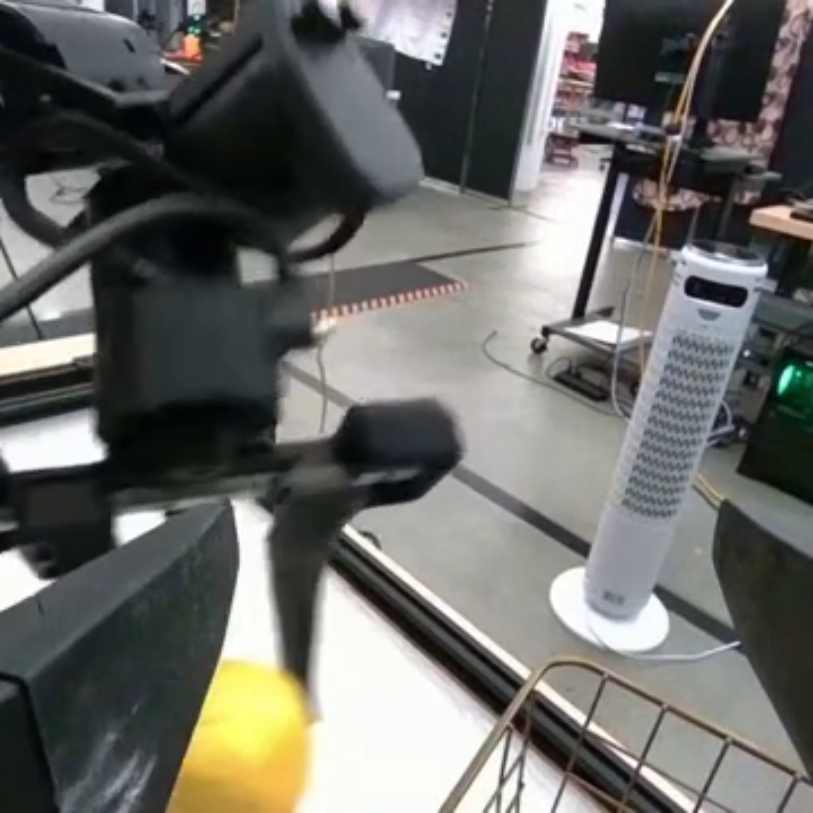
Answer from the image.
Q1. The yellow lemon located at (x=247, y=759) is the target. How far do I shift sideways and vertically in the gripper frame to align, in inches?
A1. Move 2.3 in left and 4.7 in down.

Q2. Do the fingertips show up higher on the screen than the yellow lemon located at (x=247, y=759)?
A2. Yes.

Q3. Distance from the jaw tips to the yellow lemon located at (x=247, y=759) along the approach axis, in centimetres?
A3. Close to 7.4 cm.

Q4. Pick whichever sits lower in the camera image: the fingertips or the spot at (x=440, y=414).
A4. The fingertips are lower in the camera image.

